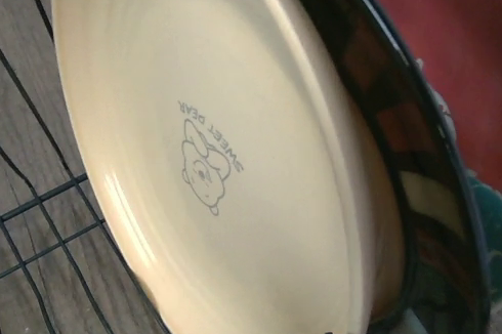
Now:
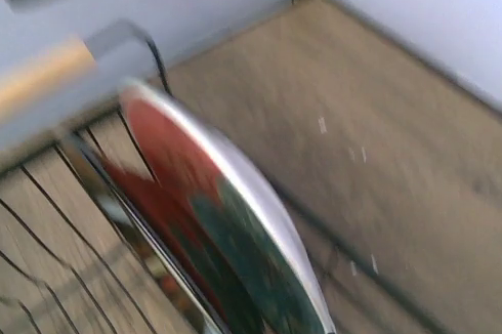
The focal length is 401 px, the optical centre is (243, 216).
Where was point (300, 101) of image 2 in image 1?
hidden
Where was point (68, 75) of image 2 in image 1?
out of view
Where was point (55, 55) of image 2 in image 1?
out of view
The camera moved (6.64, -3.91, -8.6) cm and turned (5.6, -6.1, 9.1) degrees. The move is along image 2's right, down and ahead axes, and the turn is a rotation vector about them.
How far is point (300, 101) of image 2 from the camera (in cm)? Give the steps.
Match in image 1: hidden, so can't triangulate
Estimated depth ≈ 49.0 cm
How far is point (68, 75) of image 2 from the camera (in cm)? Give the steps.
Match in image 1: out of view, so can't triangulate
Estimated depth ≈ 25.8 cm
